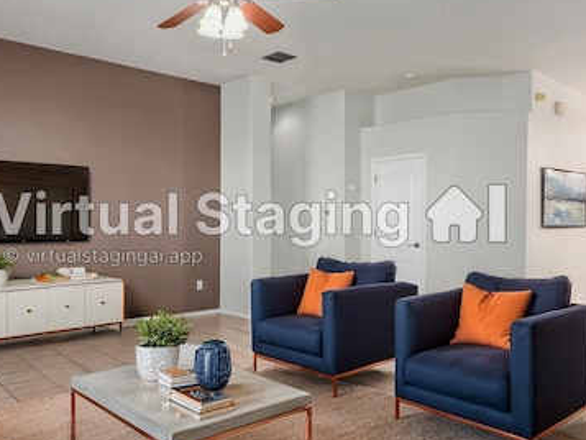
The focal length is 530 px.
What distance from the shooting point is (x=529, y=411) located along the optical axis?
2500 mm

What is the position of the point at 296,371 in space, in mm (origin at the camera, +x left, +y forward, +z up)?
(-15, 3980, -1134)

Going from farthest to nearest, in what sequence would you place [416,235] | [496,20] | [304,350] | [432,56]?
[416,235] > [432,56] > [496,20] > [304,350]

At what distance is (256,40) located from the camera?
16.4 feet

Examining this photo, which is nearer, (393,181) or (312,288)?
(312,288)

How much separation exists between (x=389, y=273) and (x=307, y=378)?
3.22 ft

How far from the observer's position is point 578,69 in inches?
242

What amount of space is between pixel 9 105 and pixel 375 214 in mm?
4515

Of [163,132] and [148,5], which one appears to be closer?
[148,5]

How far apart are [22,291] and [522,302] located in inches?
156

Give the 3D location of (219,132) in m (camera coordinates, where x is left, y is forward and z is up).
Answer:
(0.94, 6.62, 1.10)

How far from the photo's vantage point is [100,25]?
452 centimetres

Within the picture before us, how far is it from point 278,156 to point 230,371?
582 centimetres

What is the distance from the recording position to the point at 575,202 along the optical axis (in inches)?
273

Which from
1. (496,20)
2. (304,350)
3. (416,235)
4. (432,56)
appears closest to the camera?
(304,350)

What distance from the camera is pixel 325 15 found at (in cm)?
444

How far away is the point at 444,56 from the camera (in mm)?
5633

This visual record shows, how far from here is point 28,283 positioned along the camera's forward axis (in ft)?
15.6

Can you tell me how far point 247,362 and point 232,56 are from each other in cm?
310

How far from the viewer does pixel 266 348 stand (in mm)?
3890

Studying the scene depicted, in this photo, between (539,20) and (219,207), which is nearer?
(539,20)

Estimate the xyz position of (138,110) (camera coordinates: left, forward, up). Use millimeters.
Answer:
(1743, 5869, 1226)

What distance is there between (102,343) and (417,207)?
3991 mm
